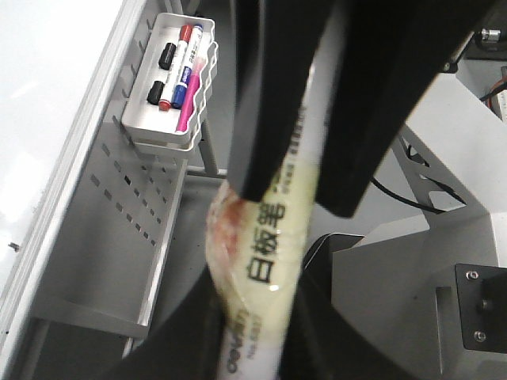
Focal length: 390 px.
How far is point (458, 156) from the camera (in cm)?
46.7
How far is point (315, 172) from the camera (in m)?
0.090
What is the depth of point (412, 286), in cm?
58.0
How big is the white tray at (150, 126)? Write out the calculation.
True size ≈ 21.2 cm
Opposite edges: (154, 153), (189, 17)
Size in the image = √((189 - 154)² + (153 - 17)²) = 140 px
